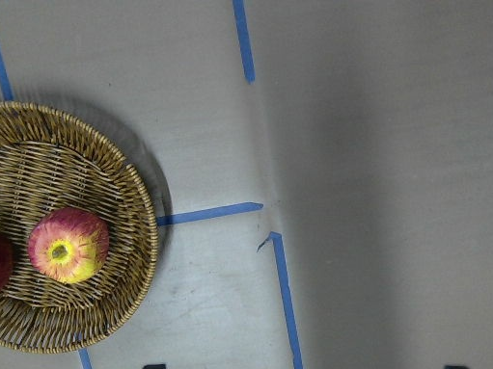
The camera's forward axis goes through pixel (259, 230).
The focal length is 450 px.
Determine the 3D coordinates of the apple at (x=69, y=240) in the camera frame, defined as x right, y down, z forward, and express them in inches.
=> [-6.8, 0.4, 15.9]
